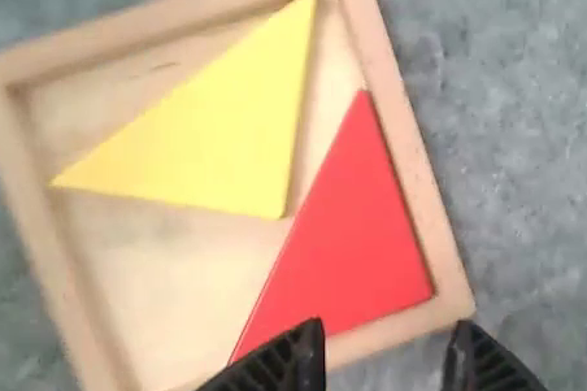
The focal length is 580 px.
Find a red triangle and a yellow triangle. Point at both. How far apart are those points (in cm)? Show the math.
Red triangle: pixel (346, 240), depth ≈ 18.7 cm
Yellow triangle: pixel (201, 124), depth ≈ 17.8 cm
Gap across the image ≈ 5.6 cm
Depth gap = 18.7 - 17.8 = 0.9 cm
Distance = √(gap across the image² + depth gap²) = √(5.6² + 0.9²) = 5.7 cm
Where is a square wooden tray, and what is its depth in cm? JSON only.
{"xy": [398, 78], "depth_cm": 18.6}
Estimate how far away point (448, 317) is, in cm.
19.4
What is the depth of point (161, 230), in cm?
18.5
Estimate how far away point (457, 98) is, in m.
0.19
